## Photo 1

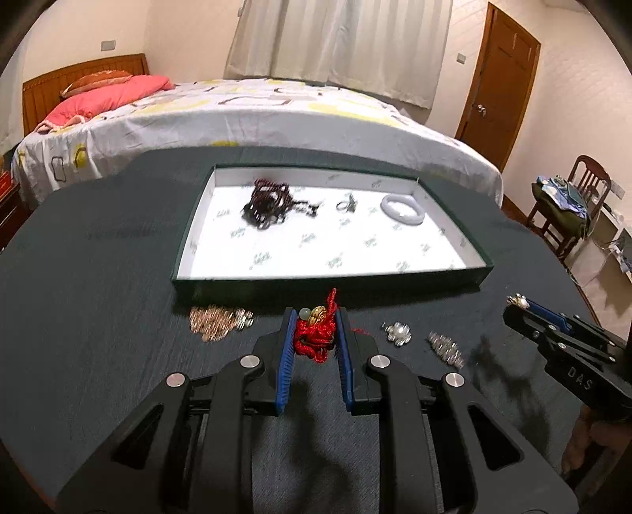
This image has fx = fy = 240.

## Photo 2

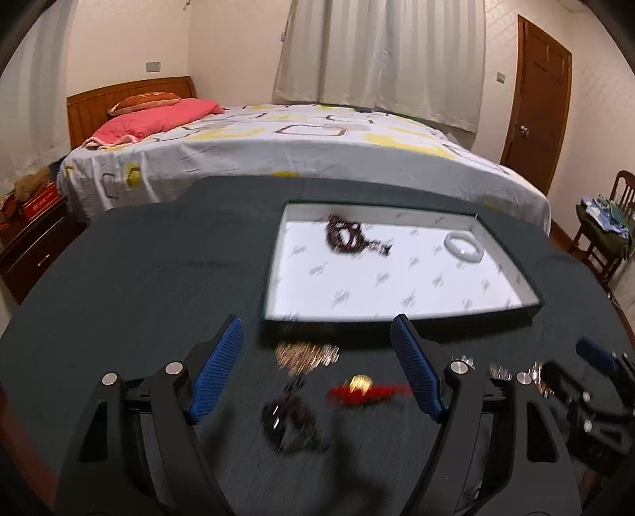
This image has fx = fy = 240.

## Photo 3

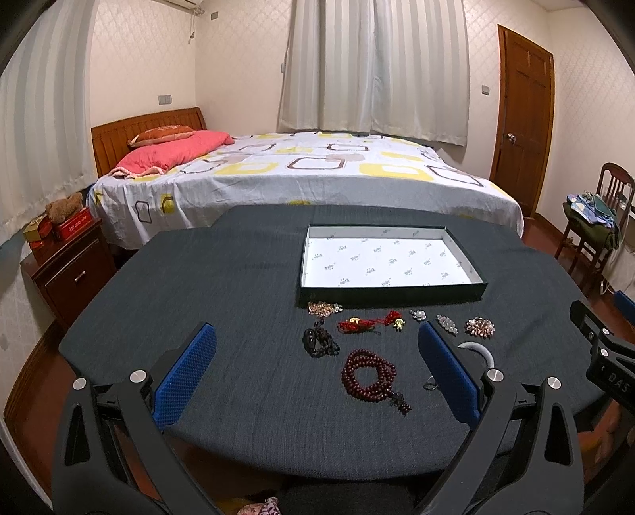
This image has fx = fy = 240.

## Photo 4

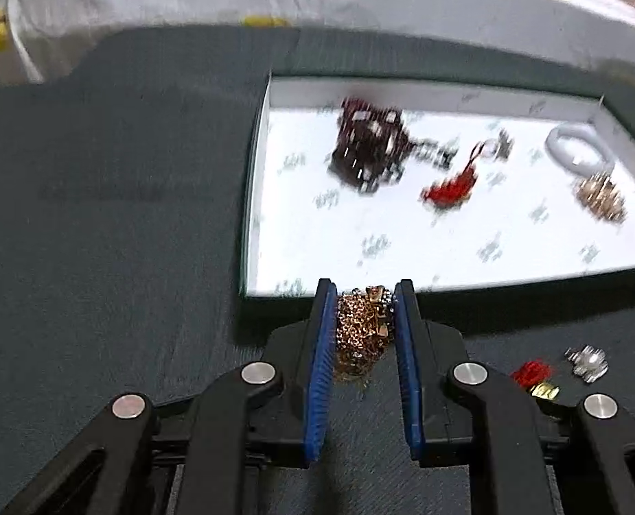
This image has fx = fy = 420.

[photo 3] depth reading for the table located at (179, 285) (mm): 410
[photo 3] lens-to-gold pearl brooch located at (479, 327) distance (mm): 310
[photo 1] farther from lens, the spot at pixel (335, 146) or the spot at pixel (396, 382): spot at pixel (335, 146)
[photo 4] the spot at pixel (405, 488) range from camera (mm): 165
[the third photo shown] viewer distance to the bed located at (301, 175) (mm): 779
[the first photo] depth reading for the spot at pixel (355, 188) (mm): 366
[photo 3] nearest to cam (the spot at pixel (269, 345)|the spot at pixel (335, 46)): spot at pixel (269, 345)
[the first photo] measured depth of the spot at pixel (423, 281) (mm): 212
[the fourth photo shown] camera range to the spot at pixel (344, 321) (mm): 133
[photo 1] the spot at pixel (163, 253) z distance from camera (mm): 216
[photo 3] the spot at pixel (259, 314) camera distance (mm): 361
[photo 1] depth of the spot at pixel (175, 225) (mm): 250
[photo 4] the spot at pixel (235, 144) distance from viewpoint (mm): 304
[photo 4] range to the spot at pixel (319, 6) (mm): 504
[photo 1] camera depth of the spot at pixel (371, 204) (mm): 345
